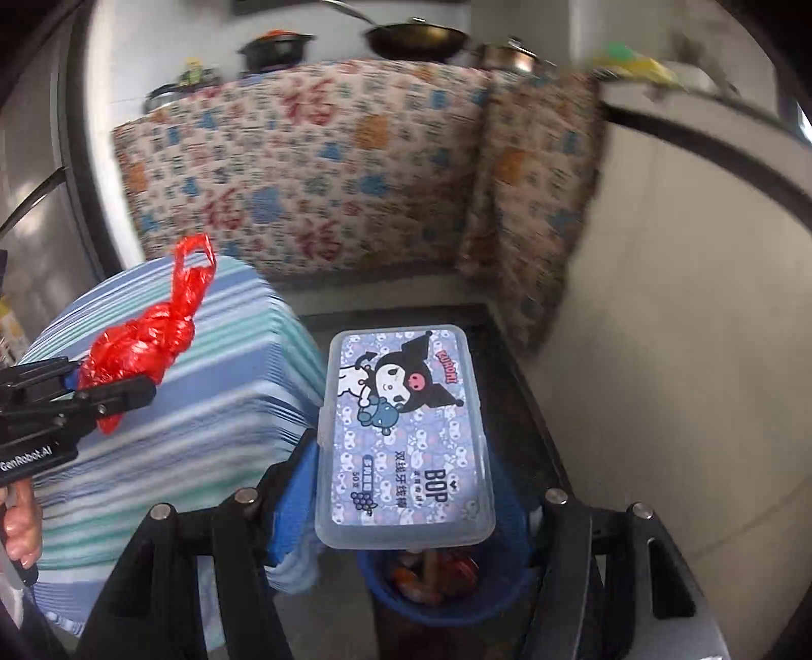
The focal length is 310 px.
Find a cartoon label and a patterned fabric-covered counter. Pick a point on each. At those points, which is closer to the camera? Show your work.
Cartoon label: pixel (406, 437), depth: about 10.5 cm
Patterned fabric-covered counter: pixel (315, 168), depth: about 61.6 cm
Compare the depths: 10.5 < 61.6
Closer to the camera: cartoon label
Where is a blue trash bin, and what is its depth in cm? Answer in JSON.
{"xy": [447, 584], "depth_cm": 46.8}
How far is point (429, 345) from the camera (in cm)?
12.8
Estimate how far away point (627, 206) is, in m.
0.342
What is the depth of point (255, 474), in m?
0.238
